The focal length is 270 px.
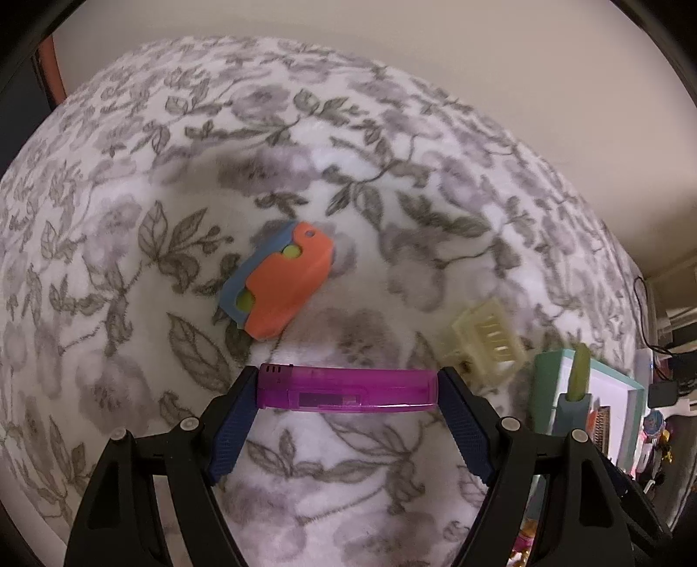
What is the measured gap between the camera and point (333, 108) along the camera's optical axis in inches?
8.54

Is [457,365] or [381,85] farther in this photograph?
[381,85]

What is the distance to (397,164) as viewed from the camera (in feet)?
0.671

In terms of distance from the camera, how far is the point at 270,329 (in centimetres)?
13.4

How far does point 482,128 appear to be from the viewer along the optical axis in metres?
0.265

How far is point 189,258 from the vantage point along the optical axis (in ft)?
0.496

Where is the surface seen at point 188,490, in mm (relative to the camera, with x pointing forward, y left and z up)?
(45, 39, -47)

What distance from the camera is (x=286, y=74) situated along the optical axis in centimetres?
22.7

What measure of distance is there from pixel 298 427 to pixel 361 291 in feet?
0.299

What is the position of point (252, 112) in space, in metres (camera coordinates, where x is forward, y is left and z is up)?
(0.198, 0.090, 0.178)

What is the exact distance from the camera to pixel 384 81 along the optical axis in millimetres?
253

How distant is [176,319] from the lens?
140 millimetres

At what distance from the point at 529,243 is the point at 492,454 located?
0.232 meters

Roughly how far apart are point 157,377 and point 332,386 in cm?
11.1

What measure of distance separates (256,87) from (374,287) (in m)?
0.257

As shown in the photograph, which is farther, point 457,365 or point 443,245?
point 443,245

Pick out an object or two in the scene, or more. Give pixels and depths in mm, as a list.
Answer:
- grey floral blanket (130, 218): 147 mm
- translucent purple plastic lighter (346, 389): 107 mm

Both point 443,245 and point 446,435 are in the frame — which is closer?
point 446,435
